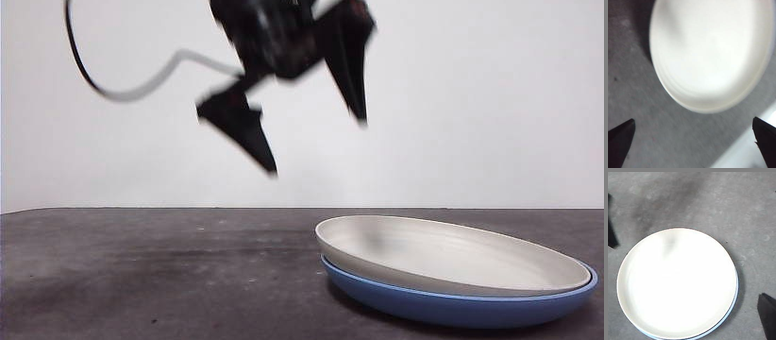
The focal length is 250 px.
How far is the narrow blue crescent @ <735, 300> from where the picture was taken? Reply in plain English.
The image puts the narrow blue crescent @ <735, 300> at a depth of 15.7 inches.

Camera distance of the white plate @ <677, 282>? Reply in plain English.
The depth of the white plate @ <677, 282> is 17.6 inches.

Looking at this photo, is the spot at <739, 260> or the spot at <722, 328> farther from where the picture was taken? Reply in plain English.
Depth comparison of the spot at <739, 260> and the spot at <722, 328>: the farther is the spot at <739, 260>.

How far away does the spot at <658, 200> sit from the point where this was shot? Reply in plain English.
The depth of the spot at <658, 200> is 22.8 inches.

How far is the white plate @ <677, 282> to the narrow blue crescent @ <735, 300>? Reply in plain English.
The straight-line distance between the white plate @ <677, 282> and the narrow blue crescent @ <735, 300> is 4.1 inches.

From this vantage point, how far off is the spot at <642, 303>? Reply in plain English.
The distance between the lens and the spot at <642, 303> is 16.8 inches.

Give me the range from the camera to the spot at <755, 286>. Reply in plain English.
Measured from the camera, the spot at <755, 286> is 17.0 inches away.

